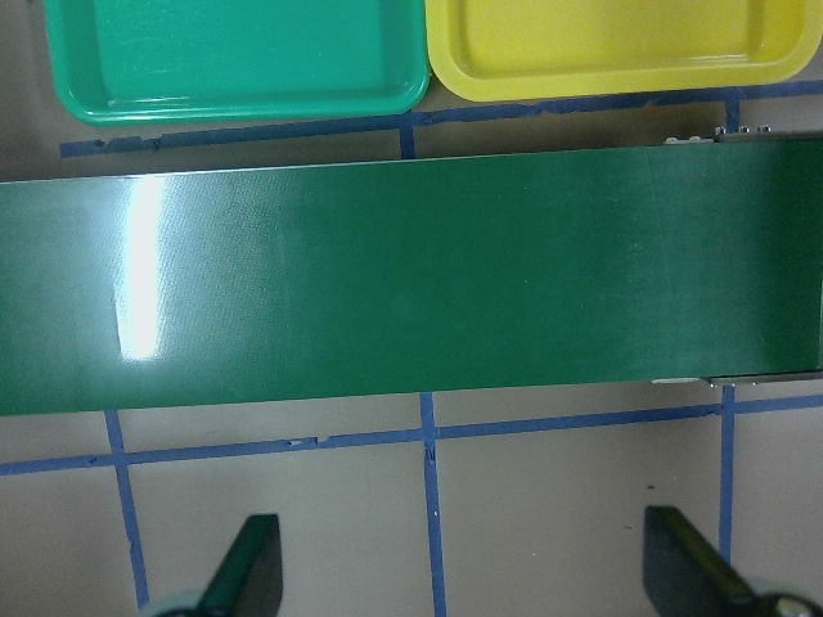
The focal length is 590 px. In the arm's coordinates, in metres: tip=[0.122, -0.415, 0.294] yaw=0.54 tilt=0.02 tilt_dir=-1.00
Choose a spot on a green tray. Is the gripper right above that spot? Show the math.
Green tray: at (133, 61)
Spot straight below the gripper: (433, 357)
Offset right in the image ~ -0.206 m
Offset up in the image ~ 0.204 m
Image right, in the arm's axes = (cos(yaw), sin(yaw)) = (cos(0.54), sin(0.54)) = (0.858, 0.514)
Image up, in the arm's axes = (-sin(yaw), cos(yaw)) = (-0.514, 0.858)
Move = offset right * image right + offset up * image up = -0.206 * (0.858, 0.514) + 0.204 * (-0.514, 0.858) = (-0.282, 0.069) m
Target = tip + move = (0.122, -0.415) + (-0.282, 0.069) = (-0.160, -0.346) m
Distance to move = sqrt((-0.282)**2 + 0.069**2) = 0.290 m
Lined up (within 0.02 m)? 0.290 >= 0.02, so no
